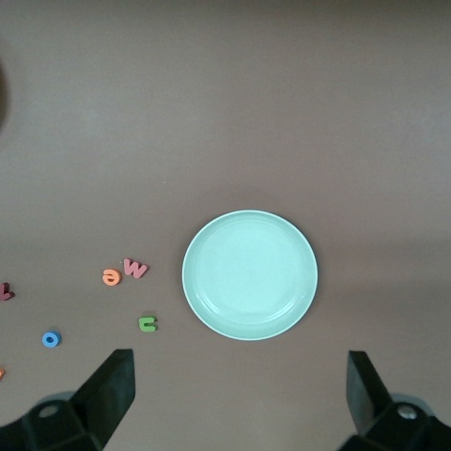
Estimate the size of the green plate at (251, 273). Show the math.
Physical span ≈ 20.1 cm
Edges: (181, 275), (318, 275)
Apparent span = 318 − 181 = 137 px
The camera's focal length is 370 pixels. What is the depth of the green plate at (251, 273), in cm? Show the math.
Depth = focal length × physical span / apparent span = 370 × 20.1 / 137 = 54.3 cm
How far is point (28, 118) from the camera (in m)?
0.525
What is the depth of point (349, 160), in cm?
53.5
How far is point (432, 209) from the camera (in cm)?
54.6
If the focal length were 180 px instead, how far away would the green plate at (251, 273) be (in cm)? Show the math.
Depth = focal length × physical span / apparent span = 180 × 20.1 / 137 = 26.4 cm
